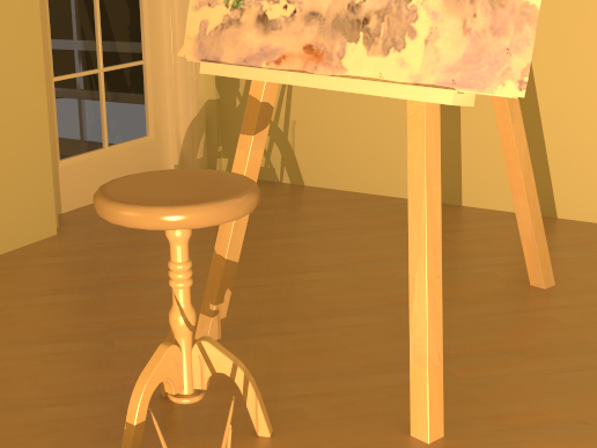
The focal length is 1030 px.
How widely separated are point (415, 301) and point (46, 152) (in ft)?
6.11

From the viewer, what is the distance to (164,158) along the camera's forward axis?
4.52 meters

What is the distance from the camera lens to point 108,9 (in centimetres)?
410

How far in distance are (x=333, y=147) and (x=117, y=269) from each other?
1.27 m

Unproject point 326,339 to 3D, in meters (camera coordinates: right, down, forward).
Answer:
(0.07, 0.31, 2.76)

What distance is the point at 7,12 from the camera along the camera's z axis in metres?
3.37

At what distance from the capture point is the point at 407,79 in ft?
7.02

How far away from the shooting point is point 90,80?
4.07 m

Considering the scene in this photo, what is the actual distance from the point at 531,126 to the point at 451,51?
1820mm

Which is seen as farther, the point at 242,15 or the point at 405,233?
the point at 405,233

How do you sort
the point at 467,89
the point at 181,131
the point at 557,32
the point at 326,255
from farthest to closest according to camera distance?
the point at 181,131
the point at 557,32
the point at 326,255
the point at 467,89

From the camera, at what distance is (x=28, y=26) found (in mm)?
3463

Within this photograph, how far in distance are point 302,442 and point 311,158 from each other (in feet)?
7.35

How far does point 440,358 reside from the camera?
7.33 ft

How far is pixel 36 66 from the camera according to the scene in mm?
3524

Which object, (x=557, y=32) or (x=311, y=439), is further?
(x=557, y=32)

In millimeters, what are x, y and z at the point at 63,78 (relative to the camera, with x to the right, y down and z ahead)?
(-916, -568, 3916)

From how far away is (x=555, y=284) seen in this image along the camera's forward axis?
10.4ft

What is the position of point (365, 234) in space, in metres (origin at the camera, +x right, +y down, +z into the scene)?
(0.23, 0.04, 3.68)

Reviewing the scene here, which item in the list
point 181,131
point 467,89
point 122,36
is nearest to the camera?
point 467,89

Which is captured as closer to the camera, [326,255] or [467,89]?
[467,89]

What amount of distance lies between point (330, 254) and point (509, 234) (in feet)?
2.15

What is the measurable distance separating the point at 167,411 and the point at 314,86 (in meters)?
0.81
